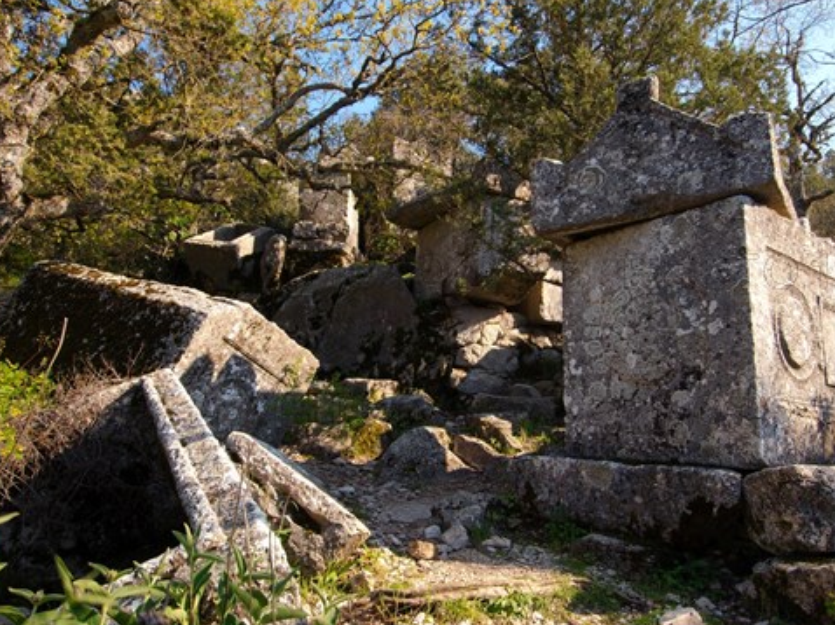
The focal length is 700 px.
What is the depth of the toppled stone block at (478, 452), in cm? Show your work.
Opposite edges: (453, 437), (494, 465)
Real span ≈ 37.4 cm
Span in pixels = √((494 − 453)² + (465 − 437)²) = 50 px
Distance from the camera = focal length × real span / span in pixels = 700 × 37.4 / 50 = 523.6 cm
